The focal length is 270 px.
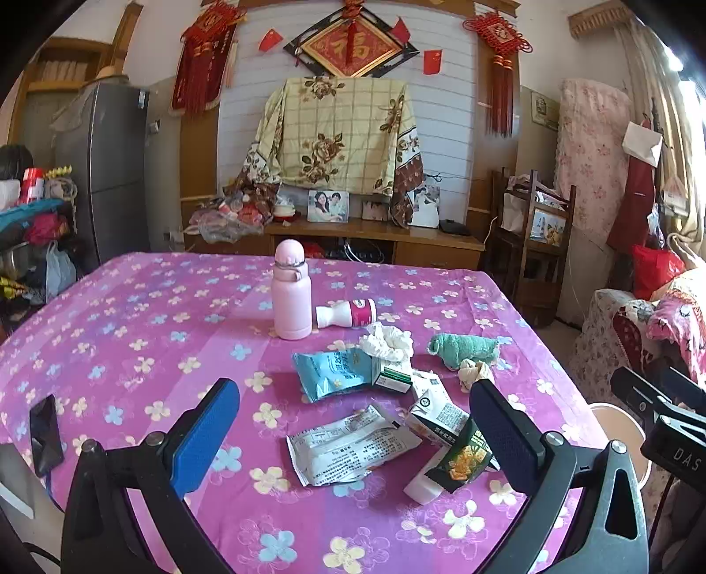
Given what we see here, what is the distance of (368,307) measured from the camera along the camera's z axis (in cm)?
49.5

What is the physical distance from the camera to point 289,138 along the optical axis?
1.397 metres

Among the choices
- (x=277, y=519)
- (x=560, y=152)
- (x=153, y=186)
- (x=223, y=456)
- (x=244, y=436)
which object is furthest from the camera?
(x=153, y=186)

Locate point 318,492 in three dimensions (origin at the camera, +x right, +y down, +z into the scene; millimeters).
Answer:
(-34, 194, 228)

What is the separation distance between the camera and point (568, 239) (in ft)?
4.016

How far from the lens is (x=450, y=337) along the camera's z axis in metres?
0.403

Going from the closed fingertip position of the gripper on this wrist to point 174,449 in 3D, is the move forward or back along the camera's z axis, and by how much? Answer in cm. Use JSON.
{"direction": "back", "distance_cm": 7.2}

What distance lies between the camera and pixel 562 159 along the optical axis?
1186 mm

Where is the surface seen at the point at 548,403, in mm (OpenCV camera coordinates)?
(317, 162, 332)

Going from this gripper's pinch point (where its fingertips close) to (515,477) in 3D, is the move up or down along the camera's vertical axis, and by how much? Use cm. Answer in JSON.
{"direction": "down", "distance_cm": 1.9}

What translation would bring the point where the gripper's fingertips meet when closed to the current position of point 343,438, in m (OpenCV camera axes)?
(-0.010, 0.110, 0.136)

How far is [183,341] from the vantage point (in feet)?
1.406

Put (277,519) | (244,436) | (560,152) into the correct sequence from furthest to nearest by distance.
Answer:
1. (560,152)
2. (244,436)
3. (277,519)

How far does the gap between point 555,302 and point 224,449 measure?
1.774 m

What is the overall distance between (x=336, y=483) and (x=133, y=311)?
60.0 centimetres

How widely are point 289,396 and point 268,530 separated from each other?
19.0cm

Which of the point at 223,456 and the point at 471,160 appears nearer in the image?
the point at 223,456

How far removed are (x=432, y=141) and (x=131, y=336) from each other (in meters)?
1.826

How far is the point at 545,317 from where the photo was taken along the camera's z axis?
136.9cm

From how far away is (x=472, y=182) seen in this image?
1.578 m

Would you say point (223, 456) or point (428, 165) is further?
point (428, 165)

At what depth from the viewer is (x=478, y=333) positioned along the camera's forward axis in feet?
1.705

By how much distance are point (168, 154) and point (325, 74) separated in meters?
1.282

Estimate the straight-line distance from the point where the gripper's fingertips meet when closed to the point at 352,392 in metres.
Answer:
0.250

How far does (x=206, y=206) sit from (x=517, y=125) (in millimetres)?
2188

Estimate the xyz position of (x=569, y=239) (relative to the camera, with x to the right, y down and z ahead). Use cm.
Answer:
(132.9, -39.3, 122.6)

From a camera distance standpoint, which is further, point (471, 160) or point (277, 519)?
point (471, 160)
